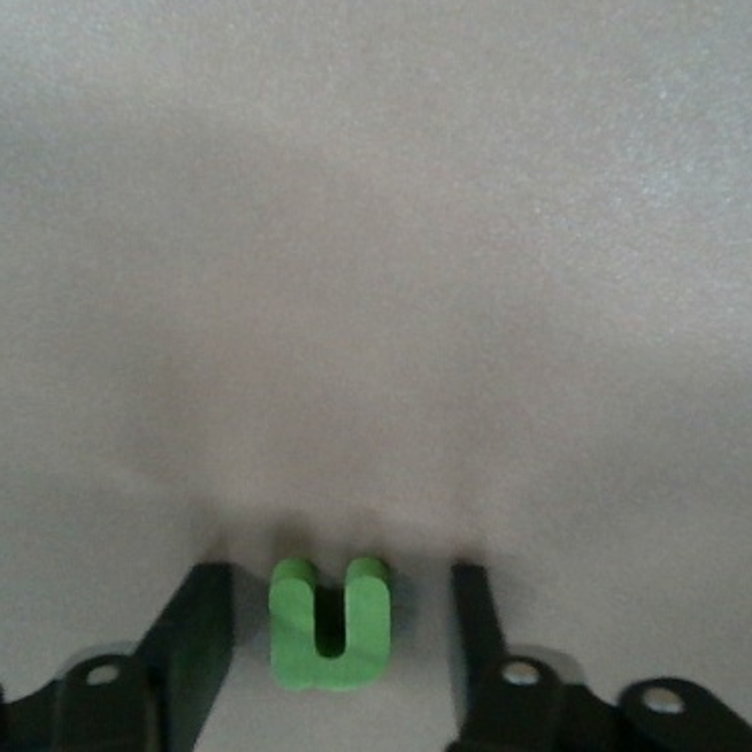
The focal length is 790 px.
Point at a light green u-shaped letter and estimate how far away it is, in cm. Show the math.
Position in the image: (312, 660)
Endpoints: (271, 624), (389, 624)
Apparent size = 389 − 271 = 118 px
True size ≈ 2.2 cm
Distance = focal length × true size / apparent size = 790 × 2.2 / 118 = 14.7 cm
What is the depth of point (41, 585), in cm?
15.2
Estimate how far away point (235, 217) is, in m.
0.14
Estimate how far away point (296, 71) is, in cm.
13.5
